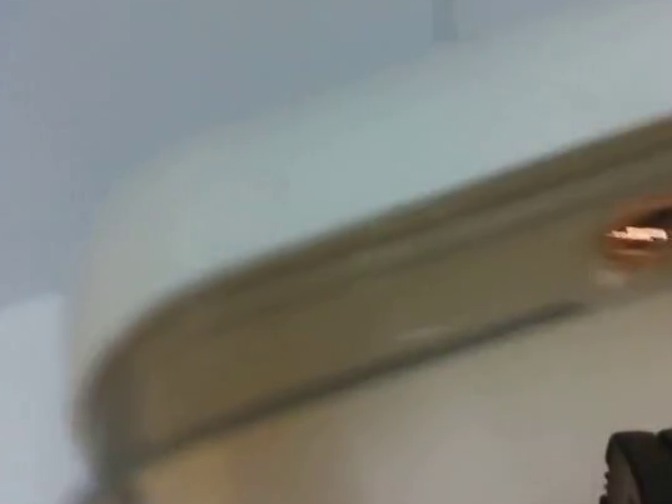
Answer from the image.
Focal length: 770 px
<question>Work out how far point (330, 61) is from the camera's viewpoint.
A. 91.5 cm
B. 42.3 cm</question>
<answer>B</answer>
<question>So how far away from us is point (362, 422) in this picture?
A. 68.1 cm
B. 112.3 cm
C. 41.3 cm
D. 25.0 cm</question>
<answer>C</answer>
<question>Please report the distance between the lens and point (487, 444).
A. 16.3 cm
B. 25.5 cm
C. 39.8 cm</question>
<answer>C</answer>
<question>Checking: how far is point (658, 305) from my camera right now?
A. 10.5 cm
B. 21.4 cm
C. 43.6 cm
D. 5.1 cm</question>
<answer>C</answer>
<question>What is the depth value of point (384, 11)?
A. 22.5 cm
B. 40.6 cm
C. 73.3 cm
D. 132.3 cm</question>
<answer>B</answer>
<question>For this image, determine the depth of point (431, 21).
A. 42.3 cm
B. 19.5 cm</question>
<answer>A</answer>
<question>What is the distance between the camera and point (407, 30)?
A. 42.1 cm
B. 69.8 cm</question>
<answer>A</answer>
